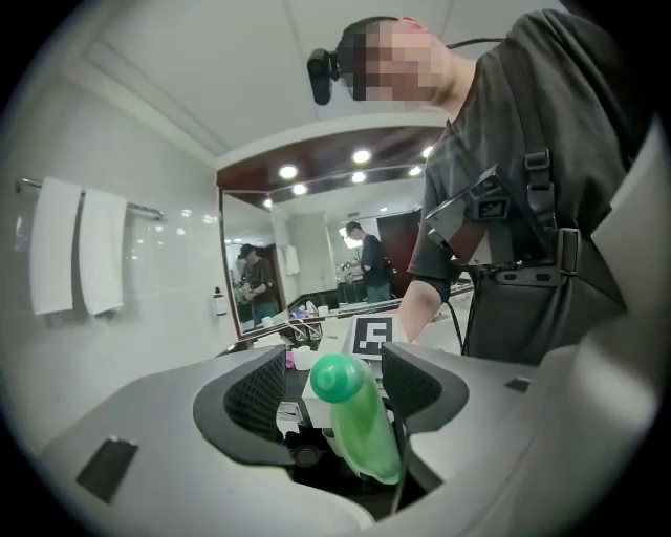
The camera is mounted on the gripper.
[request] What's the distance from my viewpoint to pixel (x=318, y=290) (metres)? Just the number.
[reply] 2.488
[request] Pixel (x=416, y=149) is how far from the camera (metres)? Just the number.
[reply] 0.853
[request] Say the depth of pixel (x=194, y=297). Measure in metres. Just the number.
[reply] 0.660
